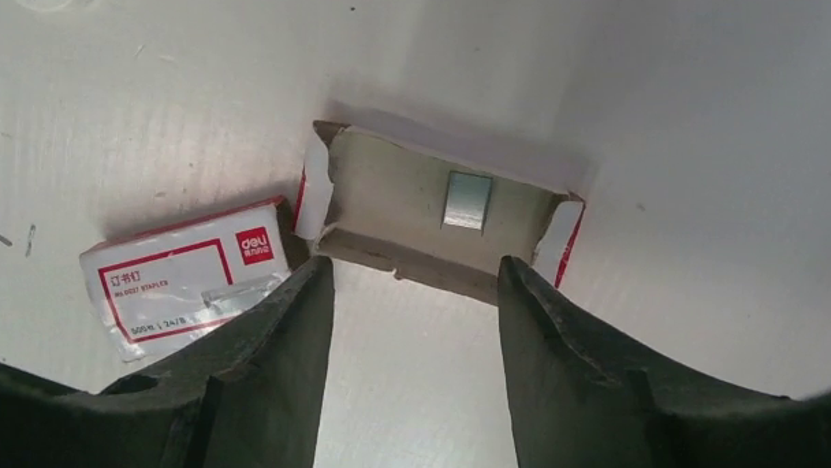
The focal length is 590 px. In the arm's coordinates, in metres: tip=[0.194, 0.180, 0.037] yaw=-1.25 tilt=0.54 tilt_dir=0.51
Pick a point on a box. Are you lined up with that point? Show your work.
Box: pixel (375, 178)
Spot straight below the gripper: (425, 221)
Error right in the picture ≈ -0.016 m
Error up in the picture ≈ 0.013 m
Picture right, in the arm's axes = (cos(yaw), sin(yaw)) = (cos(-1.25), sin(-1.25)) = (0.315, -0.949)
Picture up, in the arm's axes = (-sin(yaw), cos(yaw)) = (0.949, 0.315)
Move = error right * picture right + error up * picture up = -0.016 * (0.315, -0.949) + 0.013 * (0.949, 0.315) = (0.007, 0.019) m
Goal = tip + move = (0.194, 0.180) + (0.007, 0.019) = (0.201, 0.199) m
Distance to move = sqrt(0.007^2 + 0.019^2) = 0.02025 m
Lined up (within 0.02 m)? 0.02025 >= 0.02, so no
